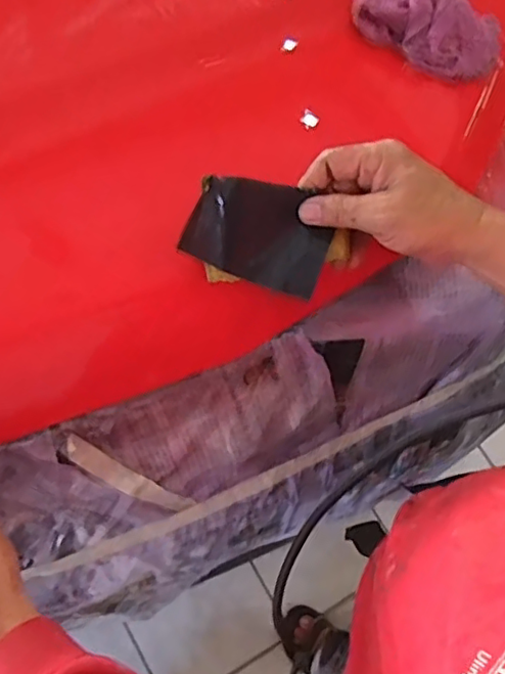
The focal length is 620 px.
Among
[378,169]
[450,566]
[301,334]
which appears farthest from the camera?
[301,334]

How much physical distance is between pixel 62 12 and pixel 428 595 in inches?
21.30

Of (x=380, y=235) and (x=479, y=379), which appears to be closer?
(x=380, y=235)

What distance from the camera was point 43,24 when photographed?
55.7 cm

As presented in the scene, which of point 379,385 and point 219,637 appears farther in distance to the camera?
point 219,637

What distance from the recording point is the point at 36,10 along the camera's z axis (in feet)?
1.847

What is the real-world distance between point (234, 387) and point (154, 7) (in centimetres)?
33.6

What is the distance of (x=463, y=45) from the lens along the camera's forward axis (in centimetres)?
59.2

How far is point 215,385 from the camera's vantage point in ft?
1.712

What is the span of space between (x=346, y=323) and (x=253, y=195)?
13.9 cm

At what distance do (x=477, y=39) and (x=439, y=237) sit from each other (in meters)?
0.259

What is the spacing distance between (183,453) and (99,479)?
0.234 ft

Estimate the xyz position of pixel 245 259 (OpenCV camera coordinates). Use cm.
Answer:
(-0.4, -5.7, 47.3)

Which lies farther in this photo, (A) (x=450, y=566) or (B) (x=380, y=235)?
(B) (x=380, y=235)

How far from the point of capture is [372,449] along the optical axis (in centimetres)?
64.4

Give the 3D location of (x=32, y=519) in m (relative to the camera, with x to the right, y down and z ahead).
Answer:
(-0.179, 0.149, 0.506)

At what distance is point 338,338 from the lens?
1.749 feet

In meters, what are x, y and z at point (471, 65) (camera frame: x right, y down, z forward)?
(0.204, -0.249, 0.595)

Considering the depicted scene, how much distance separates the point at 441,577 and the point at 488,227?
0.245 m

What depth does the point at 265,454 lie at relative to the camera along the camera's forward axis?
55.7 cm

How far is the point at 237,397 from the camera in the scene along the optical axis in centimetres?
53.5

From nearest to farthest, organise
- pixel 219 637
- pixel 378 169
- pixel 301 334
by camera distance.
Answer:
1. pixel 378 169
2. pixel 301 334
3. pixel 219 637

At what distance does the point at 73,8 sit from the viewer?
0.567 meters
